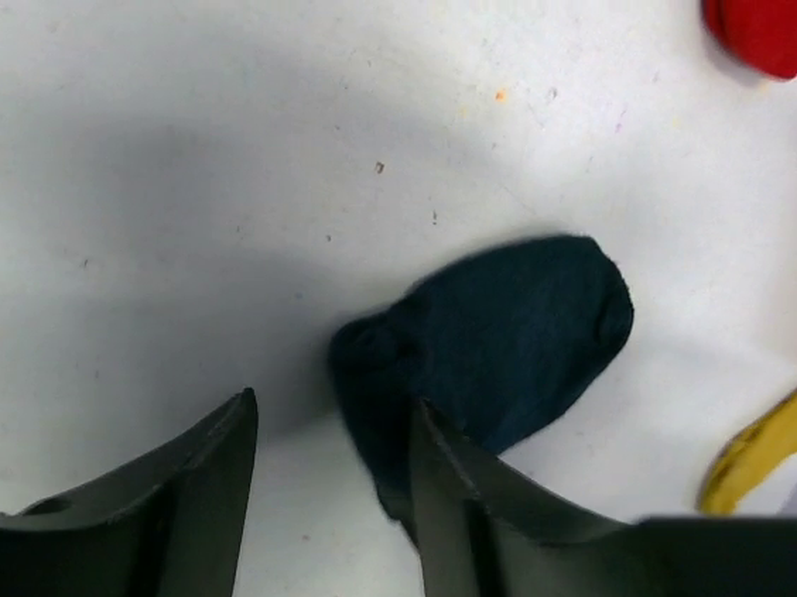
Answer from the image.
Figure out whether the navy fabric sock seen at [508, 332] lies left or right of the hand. Right for the navy fabric sock seen at [508, 332].
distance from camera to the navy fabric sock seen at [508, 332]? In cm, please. That's 18.4 centimetres.
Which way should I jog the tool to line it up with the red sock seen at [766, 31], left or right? Right, as far as I can tell.
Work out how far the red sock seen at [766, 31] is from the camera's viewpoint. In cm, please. It's 18.7 centimetres away.
